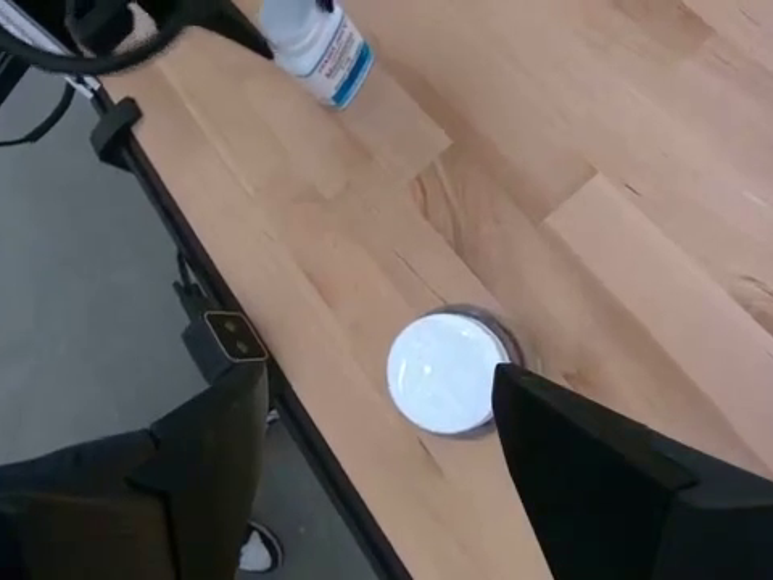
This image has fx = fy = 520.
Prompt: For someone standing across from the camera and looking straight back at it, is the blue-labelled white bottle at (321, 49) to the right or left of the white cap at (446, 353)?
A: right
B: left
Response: A

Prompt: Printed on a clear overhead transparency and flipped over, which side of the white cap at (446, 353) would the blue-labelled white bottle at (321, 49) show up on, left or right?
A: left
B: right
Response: B

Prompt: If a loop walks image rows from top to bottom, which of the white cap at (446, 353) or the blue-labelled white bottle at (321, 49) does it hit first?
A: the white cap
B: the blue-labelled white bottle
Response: B

